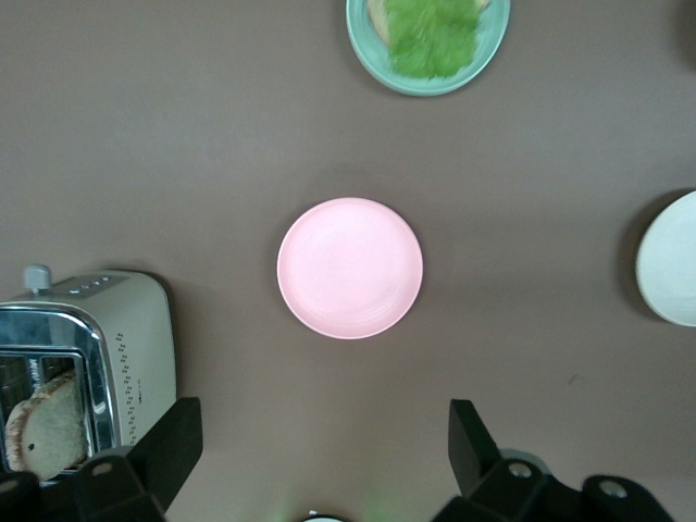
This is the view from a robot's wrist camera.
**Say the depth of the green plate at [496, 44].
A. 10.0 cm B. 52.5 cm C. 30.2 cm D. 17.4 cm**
B.

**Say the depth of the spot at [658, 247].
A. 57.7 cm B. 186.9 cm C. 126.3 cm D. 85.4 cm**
A.

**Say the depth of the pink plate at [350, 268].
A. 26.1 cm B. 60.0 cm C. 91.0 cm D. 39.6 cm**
B.

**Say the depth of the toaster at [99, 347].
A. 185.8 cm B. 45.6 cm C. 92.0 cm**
B.

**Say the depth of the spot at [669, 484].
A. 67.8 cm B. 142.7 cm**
A.

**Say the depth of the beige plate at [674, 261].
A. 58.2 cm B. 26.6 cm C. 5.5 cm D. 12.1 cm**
A.

